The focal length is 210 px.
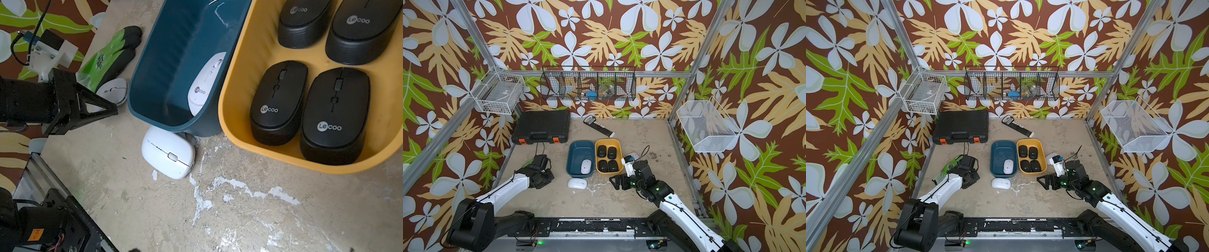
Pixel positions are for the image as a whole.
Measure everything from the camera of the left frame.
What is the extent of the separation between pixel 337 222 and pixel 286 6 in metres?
0.235

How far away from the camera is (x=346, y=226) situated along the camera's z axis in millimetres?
167

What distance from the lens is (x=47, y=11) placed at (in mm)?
644

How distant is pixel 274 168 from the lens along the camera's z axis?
0.750 feet

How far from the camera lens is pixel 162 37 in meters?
0.357

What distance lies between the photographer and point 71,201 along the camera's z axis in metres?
0.474

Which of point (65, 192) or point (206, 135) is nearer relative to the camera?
point (206, 135)

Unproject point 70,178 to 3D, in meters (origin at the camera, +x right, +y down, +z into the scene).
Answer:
(-0.283, 0.113, 0.507)

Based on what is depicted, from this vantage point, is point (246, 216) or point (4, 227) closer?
point (246, 216)

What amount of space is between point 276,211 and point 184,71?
262mm

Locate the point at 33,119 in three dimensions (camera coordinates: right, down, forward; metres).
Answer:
(-0.233, -0.005, 0.342)

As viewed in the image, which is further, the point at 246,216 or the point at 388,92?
the point at 246,216

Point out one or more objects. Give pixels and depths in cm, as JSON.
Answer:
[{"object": "yellow tray", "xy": [249, 44], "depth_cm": 23.9}, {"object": "green glove", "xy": [105, 59], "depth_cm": 53.0}]

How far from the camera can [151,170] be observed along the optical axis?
1.171ft

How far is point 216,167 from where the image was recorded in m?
0.279

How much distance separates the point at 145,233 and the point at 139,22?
432 mm

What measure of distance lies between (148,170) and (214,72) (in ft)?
0.607

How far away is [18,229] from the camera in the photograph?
387mm
